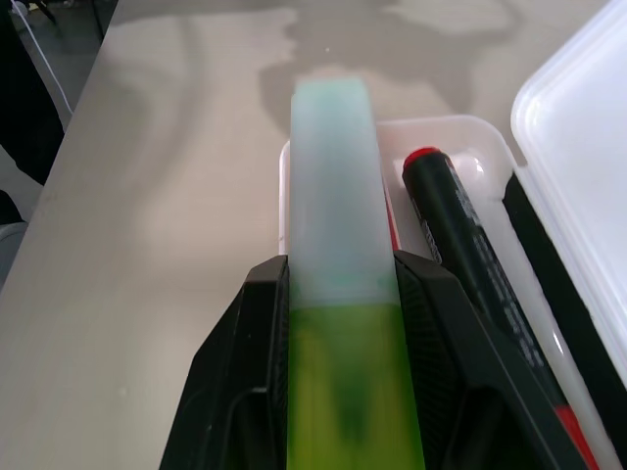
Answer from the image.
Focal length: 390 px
[INFO] measured depth of point <480, 87>: 0.21 m
[INFO] camera-to-point <563, 310> distance: 0.13 m
[INFO] 3D dist point <563, 310> to point <289, 249>: 0.10 m
[INFO] distance between point <581, 82> and point <547, 335>: 0.09 m
[INFO] camera-to-point <581, 82> distance: 0.14 m
